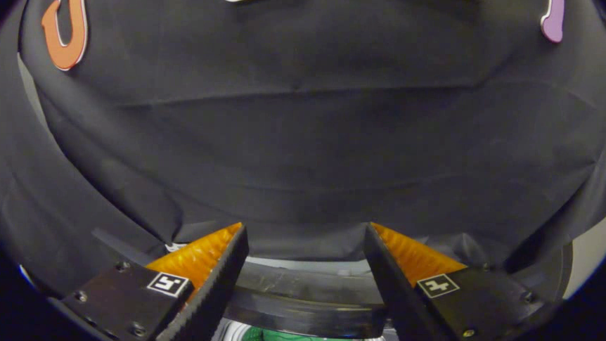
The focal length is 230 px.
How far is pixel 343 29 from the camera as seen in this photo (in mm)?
214

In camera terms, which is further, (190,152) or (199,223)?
(199,223)

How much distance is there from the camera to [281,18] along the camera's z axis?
20.8cm

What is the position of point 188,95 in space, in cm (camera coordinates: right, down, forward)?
(-19.0, -13.3, 31.8)

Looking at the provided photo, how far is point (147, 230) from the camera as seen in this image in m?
0.85

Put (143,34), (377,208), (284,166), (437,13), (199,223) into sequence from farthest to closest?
(199,223) > (377,208) > (284,166) > (143,34) > (437,13)

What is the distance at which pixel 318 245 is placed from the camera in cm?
71.3

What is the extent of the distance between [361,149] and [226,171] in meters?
0.29

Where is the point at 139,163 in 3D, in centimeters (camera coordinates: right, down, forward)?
(-46.6, -0.3, 52.1)

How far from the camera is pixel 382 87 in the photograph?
0.28 metres

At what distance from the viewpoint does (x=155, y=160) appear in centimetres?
49.2

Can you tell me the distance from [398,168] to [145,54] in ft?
1.69

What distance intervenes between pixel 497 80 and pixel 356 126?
266 millimetres

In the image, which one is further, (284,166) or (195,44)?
(284,166)

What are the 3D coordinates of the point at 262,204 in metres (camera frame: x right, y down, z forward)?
(-0.104, 0.101, 0.574)

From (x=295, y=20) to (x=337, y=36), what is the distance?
0.185 ft

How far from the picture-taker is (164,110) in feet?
1.15

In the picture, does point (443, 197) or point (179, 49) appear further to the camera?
point (443, 197)

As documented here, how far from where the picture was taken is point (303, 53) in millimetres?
247

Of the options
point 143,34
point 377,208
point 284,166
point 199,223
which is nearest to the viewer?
point 143,34

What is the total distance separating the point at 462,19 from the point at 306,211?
0.56 m

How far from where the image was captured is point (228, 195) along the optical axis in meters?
0.56

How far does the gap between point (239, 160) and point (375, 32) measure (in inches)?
13.92
